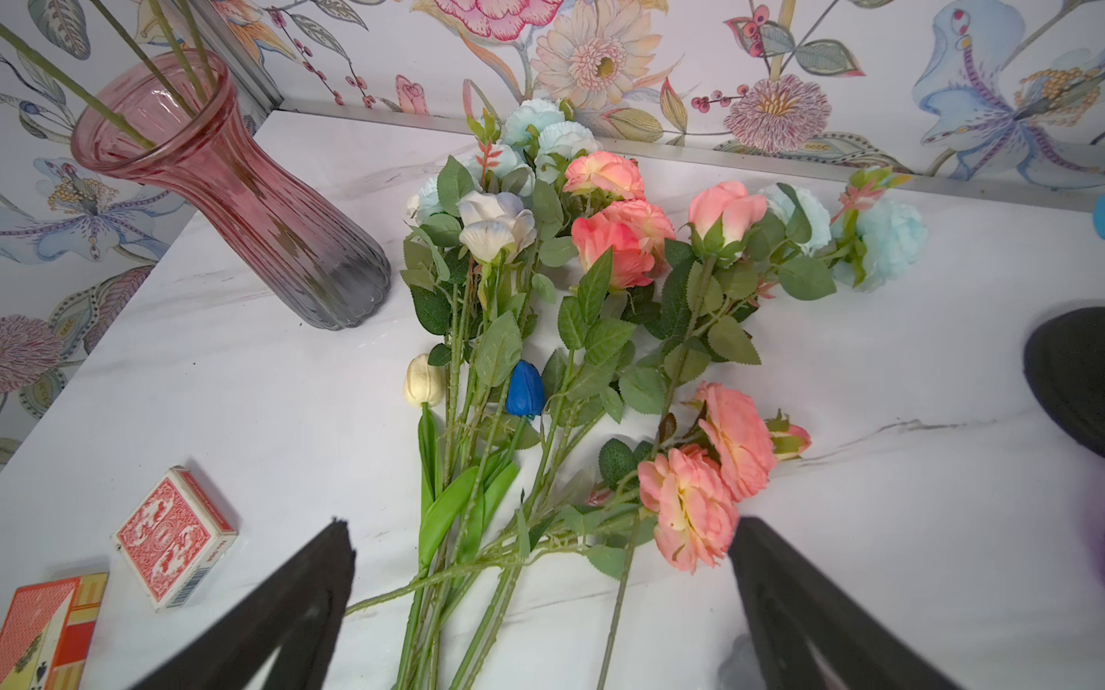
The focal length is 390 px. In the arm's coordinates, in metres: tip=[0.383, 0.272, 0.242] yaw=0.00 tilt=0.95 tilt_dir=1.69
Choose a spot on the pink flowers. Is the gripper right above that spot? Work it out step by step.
Pink flowers: pixel (621, 240)
Going straight down, the gripper lands at: (588, 548)
Error right in the image ~ 0.039 m
Error up in the image ~ 0.196 m
Image right, in the arm's axes = (cos(yaw), sin(yaw)) = (cos(0.00), sin(0.00)) = (1.000, 0.000)
Image up, in the arm's axes = (-sin(yaw), cos(yaw)) = (0.000, 1.000)
Move = error right * image right + error up * image up = 0.039 * (1.000, 0.000) + 0.196 * (0.000, 1.000) = (0.039, 0.196) m
New position = tip + move = (0.383, 0.272) + (0.039, 0.196) = (0.422, 0.468) m
Length of the move = sqrt(0.039**2 + 0.196**2) = 0.200 m
Lined up (within 0.02 m)? 0.200 >= 0.02, so no
